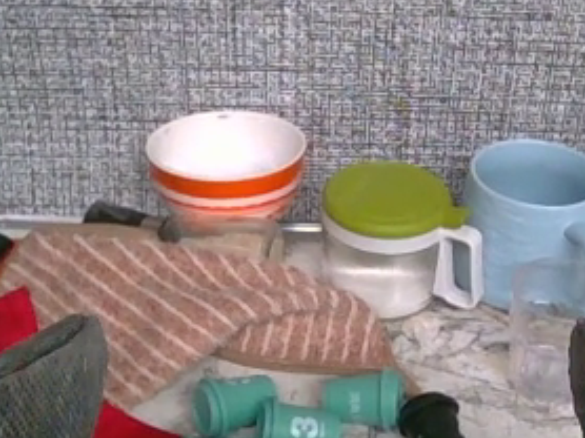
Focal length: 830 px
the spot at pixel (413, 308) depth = 0.556 meters
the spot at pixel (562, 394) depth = 0.488 meters
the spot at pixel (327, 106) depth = 0.653 meters
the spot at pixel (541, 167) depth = 0.571 meters
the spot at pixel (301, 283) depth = 0.523 meters
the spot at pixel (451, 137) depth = 0.661 meters
